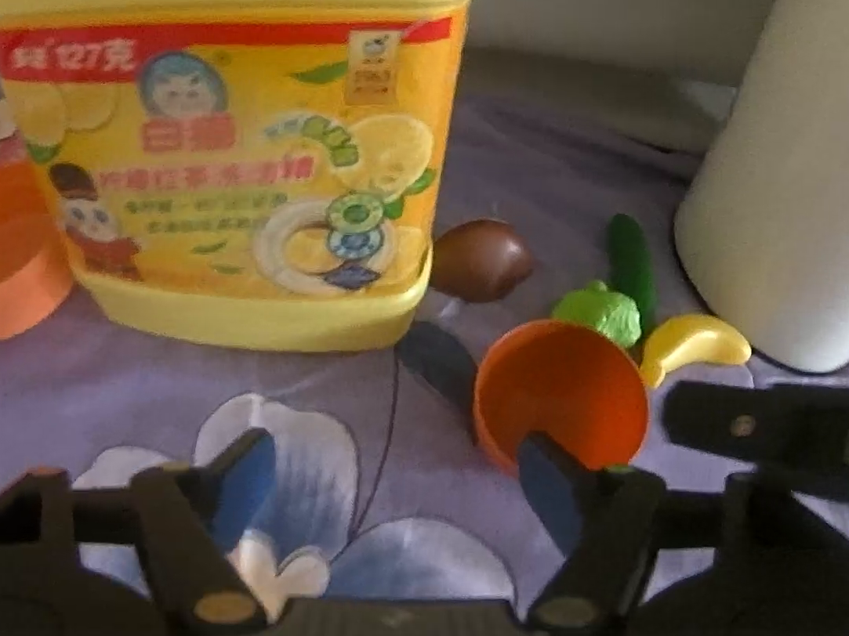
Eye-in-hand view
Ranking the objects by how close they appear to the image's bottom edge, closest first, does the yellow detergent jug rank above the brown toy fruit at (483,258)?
No.

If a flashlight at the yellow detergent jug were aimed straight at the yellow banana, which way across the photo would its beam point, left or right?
Right.

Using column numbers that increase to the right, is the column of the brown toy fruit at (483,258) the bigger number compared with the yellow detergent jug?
Yes.

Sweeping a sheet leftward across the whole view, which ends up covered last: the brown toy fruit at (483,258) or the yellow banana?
The brown toy fruit.

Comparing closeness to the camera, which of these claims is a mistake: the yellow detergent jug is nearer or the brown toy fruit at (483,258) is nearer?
The brown toy fruit is nearer.

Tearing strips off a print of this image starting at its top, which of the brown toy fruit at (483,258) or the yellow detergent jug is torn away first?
The yellow detergent jug.

